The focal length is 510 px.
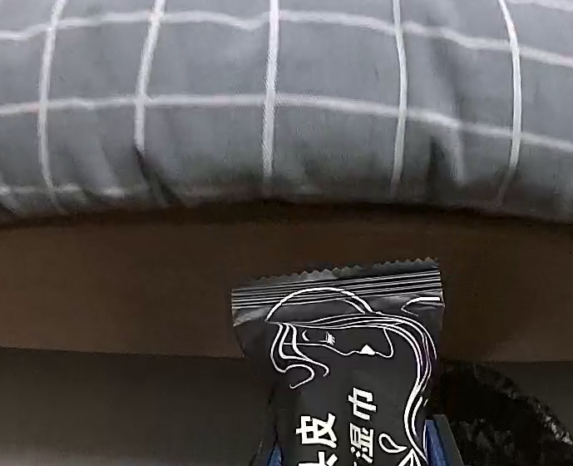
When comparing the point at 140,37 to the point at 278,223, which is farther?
the point at 278,223

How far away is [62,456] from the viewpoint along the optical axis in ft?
1.853

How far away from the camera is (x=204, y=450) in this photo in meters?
0.571

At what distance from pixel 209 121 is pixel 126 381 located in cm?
52.5

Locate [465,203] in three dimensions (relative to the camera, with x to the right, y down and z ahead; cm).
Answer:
(7.4, -1.4, 20.5)

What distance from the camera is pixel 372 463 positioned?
9.2 centimetres

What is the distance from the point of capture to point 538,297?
29.2cm

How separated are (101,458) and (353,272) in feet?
1.812

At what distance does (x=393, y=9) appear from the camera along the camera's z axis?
7.45 inches

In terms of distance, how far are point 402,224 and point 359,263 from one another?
3.7 centimetres

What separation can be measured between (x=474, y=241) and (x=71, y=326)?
279 mm

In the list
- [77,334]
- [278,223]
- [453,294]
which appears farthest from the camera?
[77,334]

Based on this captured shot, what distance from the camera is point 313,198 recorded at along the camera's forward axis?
204 millimetres

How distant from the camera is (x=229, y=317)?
32.6 cm

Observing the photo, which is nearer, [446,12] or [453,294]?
[446,12]

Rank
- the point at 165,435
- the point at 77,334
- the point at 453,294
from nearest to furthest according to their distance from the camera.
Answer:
the point at 453,294 < the point at 77,334 < the point at 165,435

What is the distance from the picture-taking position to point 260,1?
0.628 feet

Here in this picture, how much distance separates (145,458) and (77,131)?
19.38 inches

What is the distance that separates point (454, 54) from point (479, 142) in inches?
1.43

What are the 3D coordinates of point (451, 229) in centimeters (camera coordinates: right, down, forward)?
(8.2, -0.3, 24.6)

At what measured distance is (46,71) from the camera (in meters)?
0.190

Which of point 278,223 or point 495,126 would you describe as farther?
point 278,223

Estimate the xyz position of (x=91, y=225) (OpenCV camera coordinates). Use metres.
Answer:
(-0.101, -0.007, 0.253)
